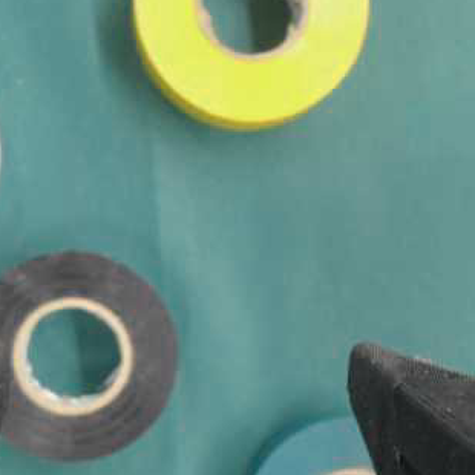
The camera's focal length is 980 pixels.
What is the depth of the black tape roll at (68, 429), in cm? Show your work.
True size ≈ 6.4 cm
Edge pixels: (45, 257), (112, 451)
Apparent size = √((112 − 45)² + (451 − 257)²) = 205 px
Distance = focal length × true size / apparent size = 980 × 6.4 / 205 = 30.6 cm
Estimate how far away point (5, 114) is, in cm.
31.8
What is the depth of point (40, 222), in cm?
32.0
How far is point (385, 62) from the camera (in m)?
0.327
